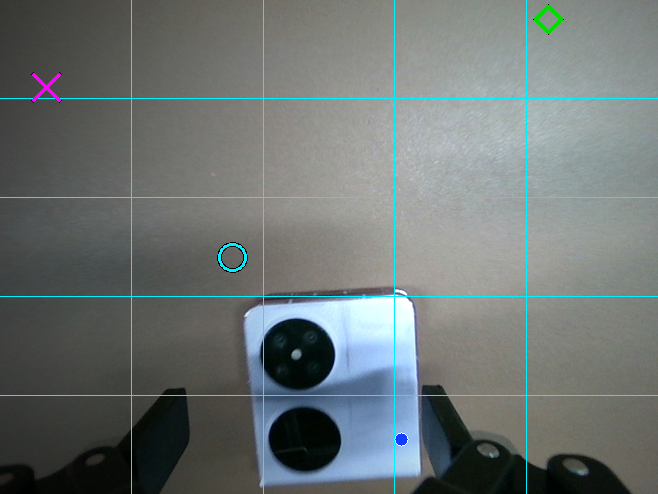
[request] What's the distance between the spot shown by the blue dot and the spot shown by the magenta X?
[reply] About 8.5 inches, straight-line.
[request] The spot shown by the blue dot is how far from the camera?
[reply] About 6.7 inches.
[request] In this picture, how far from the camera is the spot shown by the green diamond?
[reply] Depth: 6.6 inches.
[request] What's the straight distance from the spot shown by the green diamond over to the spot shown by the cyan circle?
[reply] ~6.7 inches
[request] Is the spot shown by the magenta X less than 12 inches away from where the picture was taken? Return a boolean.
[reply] True
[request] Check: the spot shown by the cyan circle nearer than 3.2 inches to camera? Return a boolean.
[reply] False
